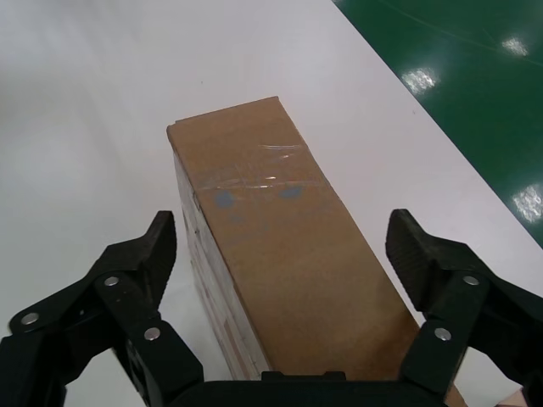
* **point (x=153, y=47) depth from viewpoint:** 0.48 m.
* **depth of point (x=192, y=39):** 0.50 m.
* **point (x=462, y=305) distance to camera:** 0.09 m.
* **nearest pick (point (x=244, y=22), point (x=28, y=150)):** Point (x=28, y=150).
* **camera range to point (x=25, y=90):** 0.44 m.
